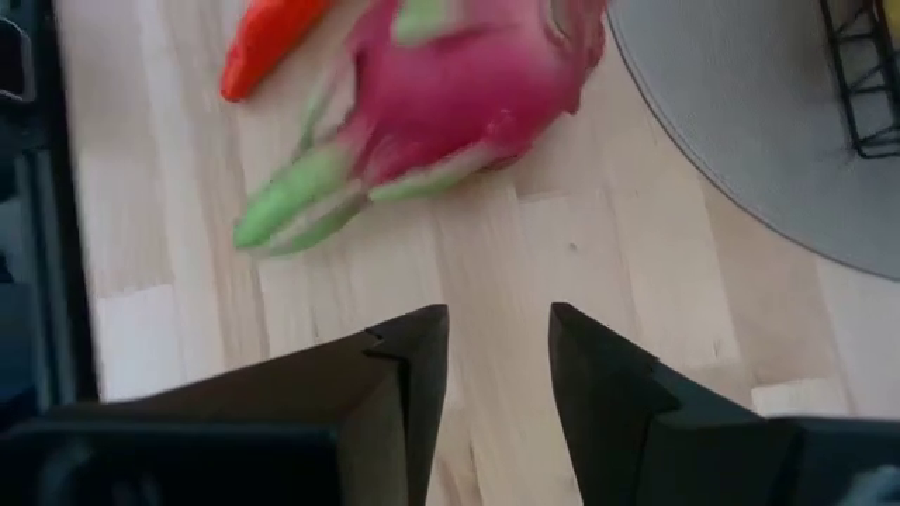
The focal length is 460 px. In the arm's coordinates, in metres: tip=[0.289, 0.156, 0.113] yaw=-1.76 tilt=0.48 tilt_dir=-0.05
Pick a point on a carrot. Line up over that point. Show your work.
Carrot: pixel (276, 21)
Where the gripper would land: (490, 319)
Gap right in the image ≈ -0.104 m
Gap up in the image ≈ 0.145 m
Image right, in the arm's axes = (cos(yaw), sin(yaw)) = (cos(-1.76), sin(-1.76)) = (-0.188, -0.982)
Image up, in the arm's axes = (-sin(yaw), cos(yaw)) = (0.982, -0.188)
Move = gap right × image right + gap up × image up = -0.104 × (-0.188, -0.982) + 0.145 × (0.982, -0.188) = (0.162, 0.075) m
Goal = tip + move = (0.289, 0.156) + (0.162, 0.075) = (0.451, 0.231) m
Distance to move = √(0.162² + 0.075²) = 0.179 m
Already lined up (within 0.02 m)? 0.179 ≥ 0.02, so no
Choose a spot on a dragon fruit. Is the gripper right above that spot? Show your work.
Dragon fruit: pixel (470, 68)
Where the gripper would land: (490, 319)
Gap right in the image ≈ -0.006 m
Gap up in the image ≈ 0.086 m
Image right, in the arm's axes = (cos(yaw), sin(yaw)) = (cos(-1.76), sin(-1.76)) = (-0.188, -0.982)
Image up, in the arm's axes = (-sin(yaw), cos(yaw)) = (0.982, -0.188)
Move = gap right × image right + gap up × image up = -0.006 × (-0.188, -0.982) + 0.086 × (0.982, -0.188) = (0.086, -0.010) m
Goal = tip + move = (0.289, 0.156) + (0.086, -0.010) = (0.375, 0.146) m
Distance to move = √(0.086² + (-0.010)²) = 0.087 m
Lined up (within 0.02 m)? 0.087 ≥ 0.02, so no
